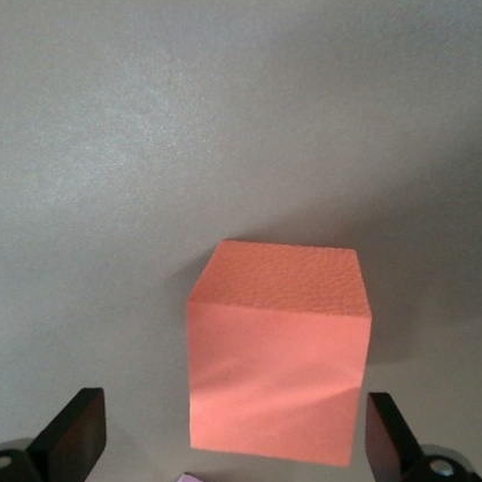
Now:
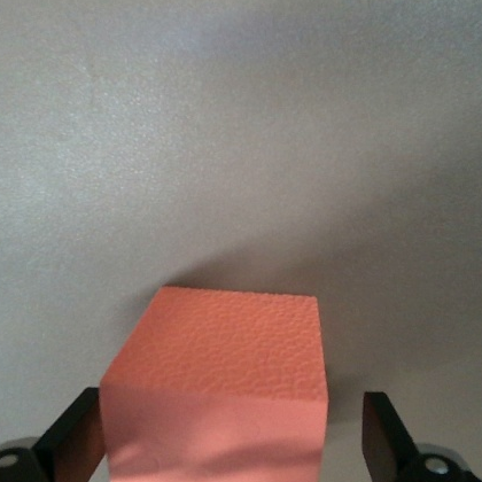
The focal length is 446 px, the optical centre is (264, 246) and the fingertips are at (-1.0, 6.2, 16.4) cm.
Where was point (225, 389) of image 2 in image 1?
[288, 308]
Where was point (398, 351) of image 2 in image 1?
[426, 299]
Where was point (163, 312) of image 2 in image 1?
[227, 257]
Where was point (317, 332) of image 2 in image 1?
[358, 273]
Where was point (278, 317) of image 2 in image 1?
[324, 262]
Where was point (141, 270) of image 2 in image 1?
[204, 225]
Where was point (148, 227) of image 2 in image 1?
[212, 188]
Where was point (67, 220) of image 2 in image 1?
[143, 182]
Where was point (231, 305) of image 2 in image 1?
[283, 254]
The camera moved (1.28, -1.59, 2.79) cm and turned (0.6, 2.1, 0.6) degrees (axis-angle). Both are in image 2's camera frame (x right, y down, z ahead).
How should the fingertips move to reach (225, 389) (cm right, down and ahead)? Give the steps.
Match in image 1: (288, 308)
Lens distortion: small
With the camera's turn undone = (288, 308) rotated by (-0.6, -2.1, -0.6) degrees = (272, 313)
Parallax in y = 313 - 389 = -76 px
Pixels from centre = 313 - 246 = 67 px
Depth = (focal length * move down - pixels from centre * move ahead) / parallax = (446 * (-1.59) - 67 * 2.79) / (-76) = (-709.14 - 186.93) / (-76) = -896.07 / (-76) = 11.8 cm
Right of the camera = (x - centre x) * depth / focal length = (225 - 264) * 11.8 / 446 = -1.0 cm
Down from the camera = (y - centre y) * depth / focal length = (389 - 246) * 11.8 / 446 = 3.8 cm
From the fingertips = (right, down, depth) - fingertips = (-1.0, 3.8, 11.8) - (-1.0, 6.2, 16.4) = (0.0, -2.4, -4.6) cm
Between the fingers? no
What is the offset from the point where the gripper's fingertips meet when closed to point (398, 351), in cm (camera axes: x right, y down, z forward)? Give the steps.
Match in image 1: (426, 299)
Lens distortion: small
With the camera's turn undone = (426, 299) rotated by (-0.6, -2.1, -0.6) degrees = (408, 301)
Parallax in y = 301 - 351 = -50 px
Pixels from centre = 301 - 246 = 55 px
Depth = (focal length * move down - pixels from centre * move ahead) / parallax = (446 * (-1.59) - 55 * 2.79) / (-50) = (-709.14 - 153.45) / (-50) = -862.59 / (-50) = 17.3 cm
Right of the camera = (x - centre x) * depth / focal length = (398 - 264) * 17.3 / 446 = 5.2 cm
Down from the camera = (y - centre y) * depth / focal length = (351 - 246) * 17.3 / 446 = 4.1 cm
From the fingertips = (right, down, depth) - fingertips = (5.2, 4.1, 17.3) - (-1.0, 6.2, 16.4) = (6.2, -2.1, 0.9) cm
Between the fingers? no
